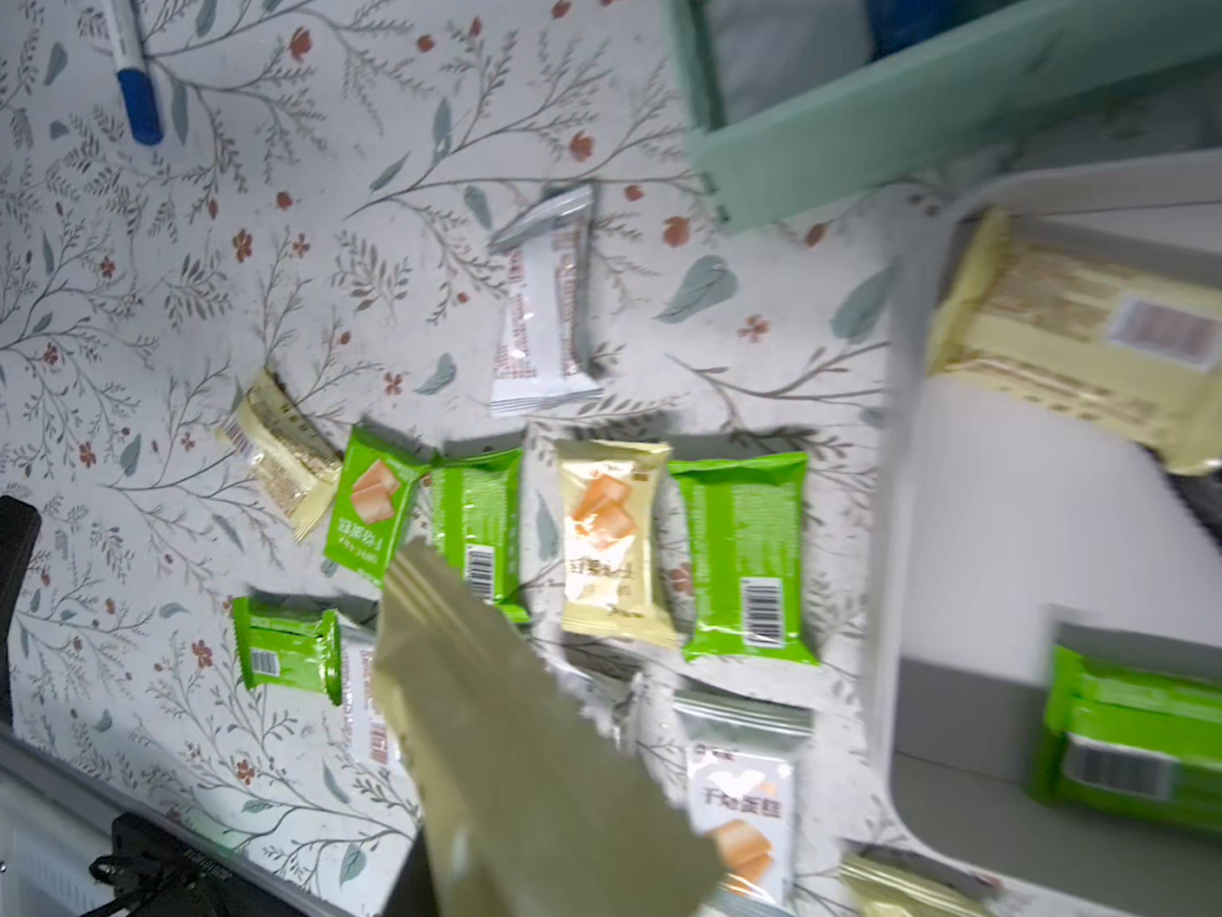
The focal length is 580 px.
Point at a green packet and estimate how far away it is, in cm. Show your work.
Pixel: (1200, 761)
Edge pixels: (1193, 829), (1216, 685)
Size in the image = √((1216 − 1193)² + (829 − 685)²) = 146 px
Physical size ≈ 4.3 cm
Depth = focal length × physical size / size in the image = 580 × 4.3 / 146 = 17.1 cm
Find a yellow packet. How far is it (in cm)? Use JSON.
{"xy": [1112, 336], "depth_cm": 17.5}
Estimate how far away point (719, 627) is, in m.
0.235
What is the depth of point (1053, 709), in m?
0.194
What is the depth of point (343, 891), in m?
0.361
